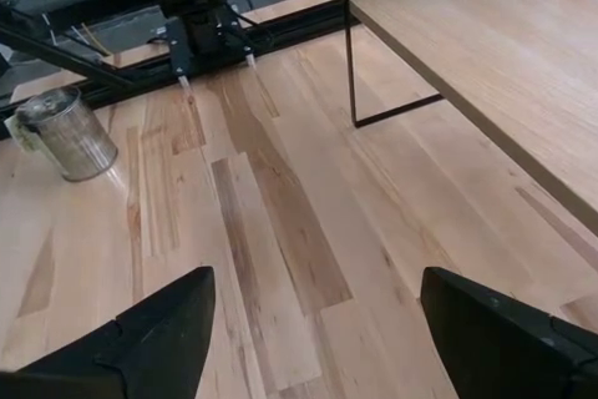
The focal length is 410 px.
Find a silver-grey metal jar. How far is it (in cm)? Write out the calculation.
Position in the image: (54, 114)
Endpoints: (45, 151), (94, 115)
Size in the image = sqrt((94 - 45)^2 + (151 - 115)^2) = 61 px
Real size ≈ 7.1 cm
Depth = focal length * real size / size in the image = 410 * 7.1 / 61 = 47.7 cm
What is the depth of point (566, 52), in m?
0.26
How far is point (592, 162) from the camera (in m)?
0.19
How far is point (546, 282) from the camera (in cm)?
31.2
